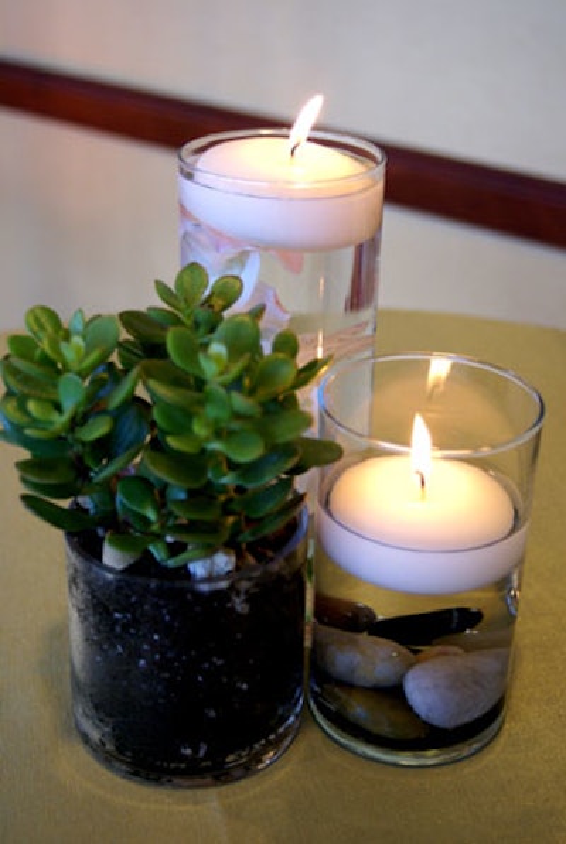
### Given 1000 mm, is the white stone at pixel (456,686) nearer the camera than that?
yep

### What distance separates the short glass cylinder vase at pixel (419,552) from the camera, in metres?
around 0.678 m

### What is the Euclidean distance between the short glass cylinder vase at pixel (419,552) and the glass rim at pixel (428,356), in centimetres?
around 11.2 cm

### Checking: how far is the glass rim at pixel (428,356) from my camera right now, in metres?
around 0.762 m

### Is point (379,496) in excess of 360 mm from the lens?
yep

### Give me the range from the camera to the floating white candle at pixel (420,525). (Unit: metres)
around 0.688 m

